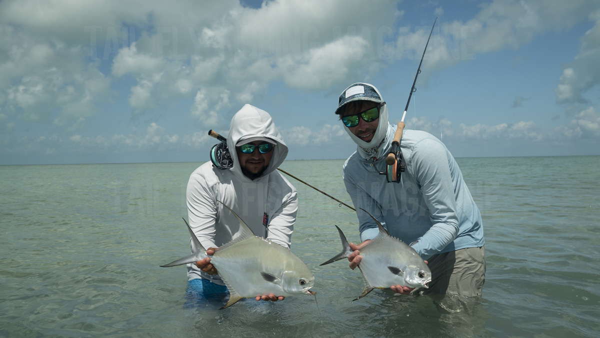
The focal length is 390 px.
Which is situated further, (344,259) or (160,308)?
(344,259)

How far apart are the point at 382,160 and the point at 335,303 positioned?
190 centimetres

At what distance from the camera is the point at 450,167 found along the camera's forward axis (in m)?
3.50

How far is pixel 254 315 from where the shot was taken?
389 cm

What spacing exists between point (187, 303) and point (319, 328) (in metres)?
1.48

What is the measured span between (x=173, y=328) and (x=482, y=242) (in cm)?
306

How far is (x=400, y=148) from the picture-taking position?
342 centimetres

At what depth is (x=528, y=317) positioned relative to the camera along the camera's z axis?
4.00 meters

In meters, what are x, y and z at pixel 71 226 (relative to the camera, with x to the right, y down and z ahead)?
(-5.82, 1.45, 9.88)

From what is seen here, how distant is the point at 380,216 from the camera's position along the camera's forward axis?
3.88m

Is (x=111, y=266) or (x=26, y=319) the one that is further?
(x=111, y=266)

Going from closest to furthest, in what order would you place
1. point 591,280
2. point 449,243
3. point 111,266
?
point 449,243 → point 591,280 → point 111,266

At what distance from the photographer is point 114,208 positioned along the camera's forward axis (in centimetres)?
1360

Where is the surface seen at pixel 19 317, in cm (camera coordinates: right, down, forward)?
(-295, 156, 408)

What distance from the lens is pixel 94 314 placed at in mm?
4203

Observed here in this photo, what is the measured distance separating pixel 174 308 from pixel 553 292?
4546mm

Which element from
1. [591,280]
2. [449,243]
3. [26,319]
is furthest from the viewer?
[591,280]

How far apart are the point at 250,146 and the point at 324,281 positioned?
269 centimetres

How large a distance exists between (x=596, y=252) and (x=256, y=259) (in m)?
6.35

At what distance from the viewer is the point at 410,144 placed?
3369 mm

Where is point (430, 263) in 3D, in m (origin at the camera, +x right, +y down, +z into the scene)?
(1.30, 0.94, 3.87)

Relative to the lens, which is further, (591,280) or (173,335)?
(591,280)

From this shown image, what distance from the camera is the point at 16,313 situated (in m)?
4.20
